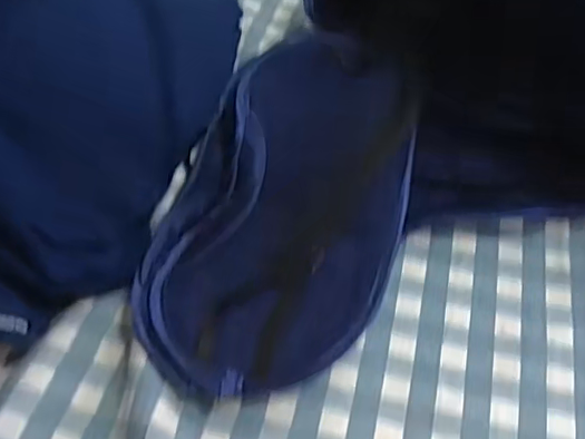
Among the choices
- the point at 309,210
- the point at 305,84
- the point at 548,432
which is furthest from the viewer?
the point at 305,84

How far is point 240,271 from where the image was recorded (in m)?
0.255

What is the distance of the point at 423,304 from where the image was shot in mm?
255

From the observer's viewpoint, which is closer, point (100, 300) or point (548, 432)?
point (548, 432)

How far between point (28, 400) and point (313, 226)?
0.126m

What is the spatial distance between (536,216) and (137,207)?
177 mm

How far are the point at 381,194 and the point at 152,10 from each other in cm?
14.8

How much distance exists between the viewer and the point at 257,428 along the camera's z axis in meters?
0.228

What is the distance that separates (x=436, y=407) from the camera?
0.227 metres

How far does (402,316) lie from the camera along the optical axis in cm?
25.2

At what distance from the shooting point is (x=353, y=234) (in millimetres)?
260

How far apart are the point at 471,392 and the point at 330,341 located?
0.056 m

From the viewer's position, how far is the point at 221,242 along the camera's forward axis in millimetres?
263

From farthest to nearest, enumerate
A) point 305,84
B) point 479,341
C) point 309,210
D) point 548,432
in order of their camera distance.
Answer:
point 305,84, point 309,210, point 479,341, point 548,432

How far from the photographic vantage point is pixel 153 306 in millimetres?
243

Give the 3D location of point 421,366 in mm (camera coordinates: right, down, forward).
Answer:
(50, 56, 238)

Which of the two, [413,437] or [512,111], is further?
[512,111]

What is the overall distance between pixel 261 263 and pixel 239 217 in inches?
0.97

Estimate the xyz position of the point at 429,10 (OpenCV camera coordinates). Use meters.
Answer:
(0.066, -0.100, 0.297)

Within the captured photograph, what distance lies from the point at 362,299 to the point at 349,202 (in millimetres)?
45

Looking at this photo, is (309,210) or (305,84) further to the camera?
(305,84)

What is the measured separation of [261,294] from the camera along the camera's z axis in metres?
0.251

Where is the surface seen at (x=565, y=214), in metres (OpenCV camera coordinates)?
(0.123, -0.002, 0.277)
